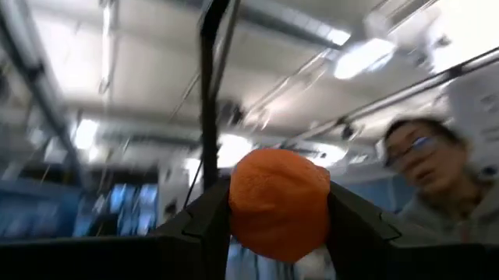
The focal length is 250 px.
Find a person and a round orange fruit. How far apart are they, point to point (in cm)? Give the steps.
Person: at (437, 171), depth ~ 57.5 cm
Round orange fruit: at (278, 197), depth ~ 8.5 cm
Difference in the image plane ~ 42.1 cm
Depth difference = 57.5 - 8.5 = 49.0 cm
Distance = sqrt(difference in the image plane**2 + depth difference**2) = sqrt(42.1**2 + 49.0**2) = 64.6 cm
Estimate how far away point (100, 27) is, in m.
2.416
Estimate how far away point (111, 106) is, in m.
3.568
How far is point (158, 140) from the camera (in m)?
4.362
